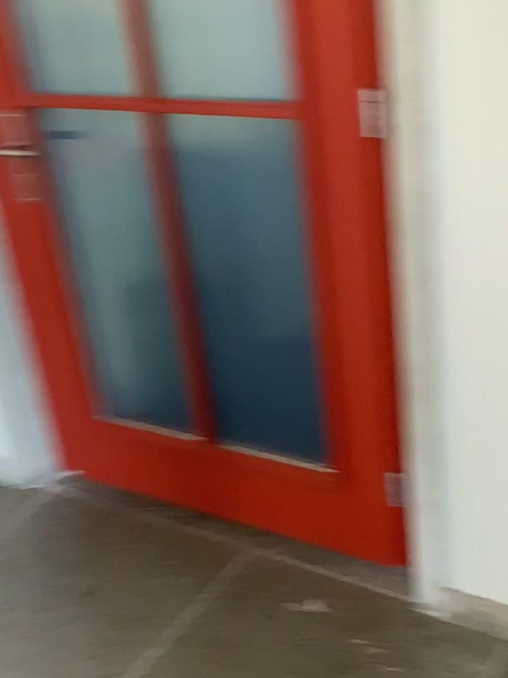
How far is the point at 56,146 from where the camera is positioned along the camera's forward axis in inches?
108

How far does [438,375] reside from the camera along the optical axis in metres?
1.86

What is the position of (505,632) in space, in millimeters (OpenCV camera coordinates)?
(539, 628, 2012)

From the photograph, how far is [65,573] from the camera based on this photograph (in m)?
2.42

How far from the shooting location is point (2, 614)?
2308mm

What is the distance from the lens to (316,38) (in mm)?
1756

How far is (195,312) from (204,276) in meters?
0.10

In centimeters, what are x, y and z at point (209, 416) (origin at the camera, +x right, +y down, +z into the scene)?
(-11, 19, 237)

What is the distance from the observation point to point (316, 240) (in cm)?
195

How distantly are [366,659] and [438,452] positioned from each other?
48 cm

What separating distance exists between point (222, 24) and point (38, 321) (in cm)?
100

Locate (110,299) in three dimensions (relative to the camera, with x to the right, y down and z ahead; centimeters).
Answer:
(-35, -10, 238)

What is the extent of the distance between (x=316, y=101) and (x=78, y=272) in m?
0.93

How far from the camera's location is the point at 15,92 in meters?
2.43

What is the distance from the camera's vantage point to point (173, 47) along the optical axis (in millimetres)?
1983

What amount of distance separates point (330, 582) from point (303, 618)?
0.43ft

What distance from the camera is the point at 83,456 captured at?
266cm
